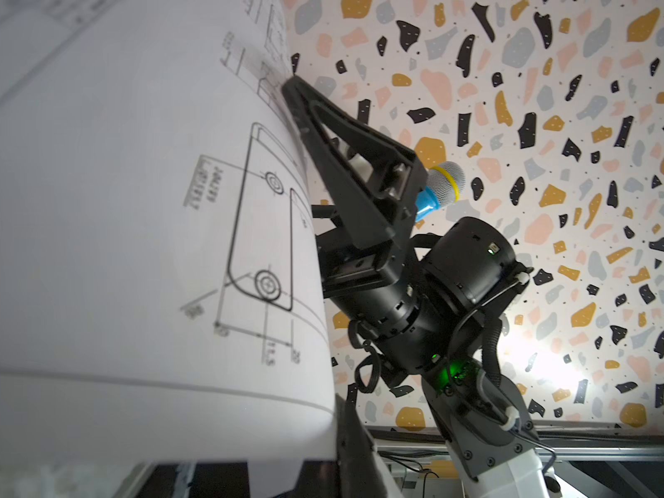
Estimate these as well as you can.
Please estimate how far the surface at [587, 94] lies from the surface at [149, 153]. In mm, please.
712mm

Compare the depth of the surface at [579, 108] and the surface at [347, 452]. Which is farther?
the surface at [579, 108]

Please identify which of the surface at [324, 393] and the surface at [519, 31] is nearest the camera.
the surface at [324, 393]

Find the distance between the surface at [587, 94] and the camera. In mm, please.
503mm

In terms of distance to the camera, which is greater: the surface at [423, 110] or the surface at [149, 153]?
the surface at [423, 110]

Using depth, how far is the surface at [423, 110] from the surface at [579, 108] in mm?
295mm

